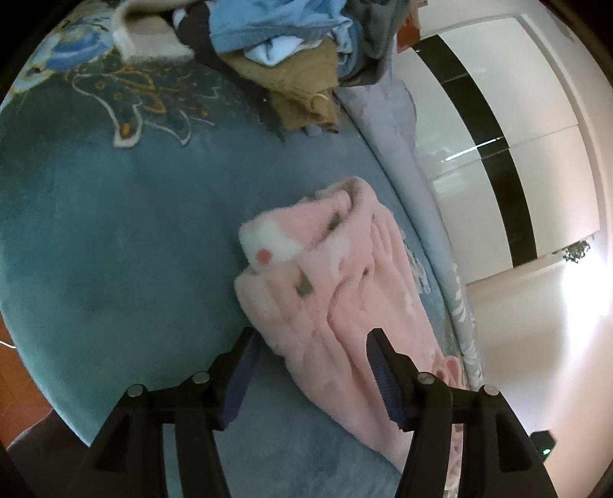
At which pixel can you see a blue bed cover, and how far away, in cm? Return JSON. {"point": [115, 238], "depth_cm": 7.4}
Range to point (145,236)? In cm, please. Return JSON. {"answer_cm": 8.6}
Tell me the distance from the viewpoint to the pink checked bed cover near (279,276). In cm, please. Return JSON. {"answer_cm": null}
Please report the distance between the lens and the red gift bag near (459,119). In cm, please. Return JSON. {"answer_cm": null}
